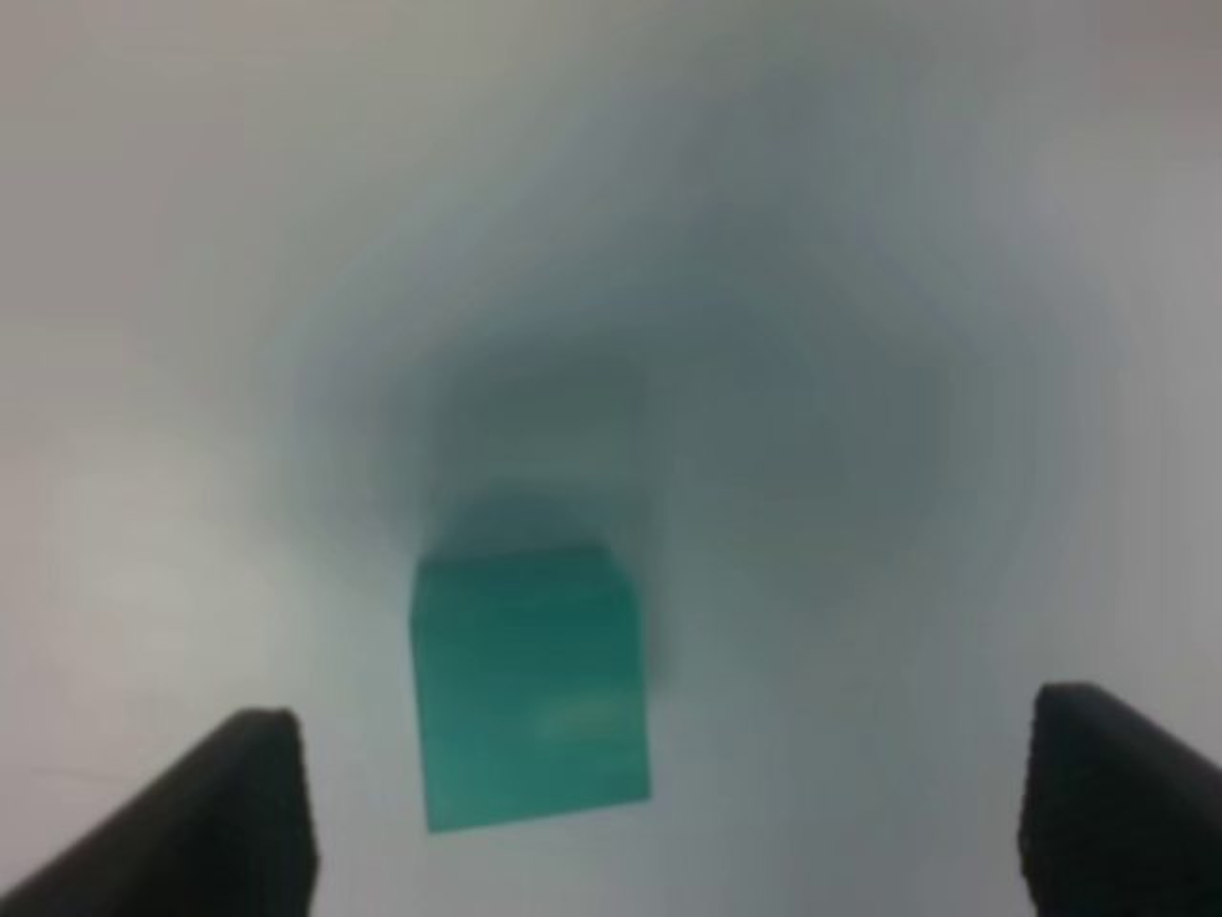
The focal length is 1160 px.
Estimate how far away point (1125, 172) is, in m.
0.25
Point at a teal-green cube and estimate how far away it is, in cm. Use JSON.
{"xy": [524, 639], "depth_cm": 19.8}
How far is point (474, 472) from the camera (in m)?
0.23
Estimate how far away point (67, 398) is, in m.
0.22
